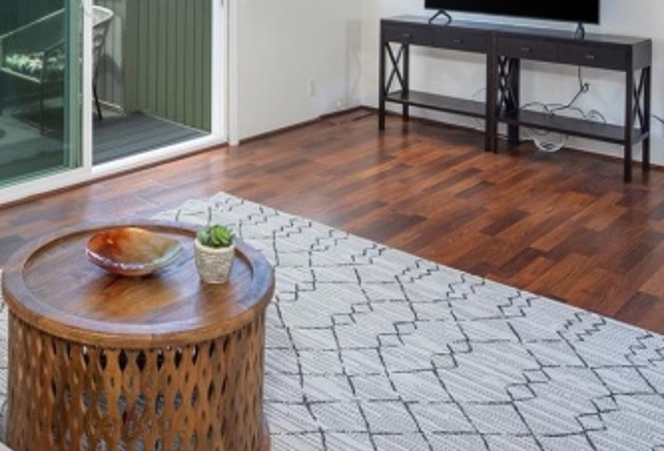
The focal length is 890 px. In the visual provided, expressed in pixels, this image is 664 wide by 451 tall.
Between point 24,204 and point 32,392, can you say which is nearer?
point 32,392

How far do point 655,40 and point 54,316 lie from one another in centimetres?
468

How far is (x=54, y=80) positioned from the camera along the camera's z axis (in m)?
4.60

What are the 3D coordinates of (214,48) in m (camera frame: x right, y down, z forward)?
(-0.77, -1.16, 5.75)

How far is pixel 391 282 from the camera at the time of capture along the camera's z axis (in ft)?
12.6

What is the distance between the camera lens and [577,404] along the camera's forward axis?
9.91 ft

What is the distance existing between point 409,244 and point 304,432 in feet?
5.74

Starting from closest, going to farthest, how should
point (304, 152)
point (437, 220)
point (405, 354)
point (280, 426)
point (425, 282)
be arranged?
point (280, 426) < point (405, 354) < point (425, 282) < point (437, 220) < point (304, 152)

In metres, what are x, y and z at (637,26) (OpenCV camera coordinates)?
(1.83, -1.24, 5.83)

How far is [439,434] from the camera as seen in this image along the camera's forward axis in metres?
2.78

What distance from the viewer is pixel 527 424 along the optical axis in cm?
288

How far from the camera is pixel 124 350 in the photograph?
2.09 metres

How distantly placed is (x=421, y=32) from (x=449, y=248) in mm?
2317

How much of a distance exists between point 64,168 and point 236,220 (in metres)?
1.10

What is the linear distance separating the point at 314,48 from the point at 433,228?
2409mm

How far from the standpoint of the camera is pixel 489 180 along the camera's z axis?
5428 millimetres

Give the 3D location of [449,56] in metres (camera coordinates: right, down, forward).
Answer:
(0.81, -1.22, 6.56)

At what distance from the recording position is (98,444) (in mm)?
2192

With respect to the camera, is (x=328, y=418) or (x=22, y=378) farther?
(x=328, y=418)

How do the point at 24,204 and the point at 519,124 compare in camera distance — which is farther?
the point at 519,124

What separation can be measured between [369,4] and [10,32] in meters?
3.30

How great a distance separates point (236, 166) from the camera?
17.9 ft

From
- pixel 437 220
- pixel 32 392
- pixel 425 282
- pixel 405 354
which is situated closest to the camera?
pixel 32 392
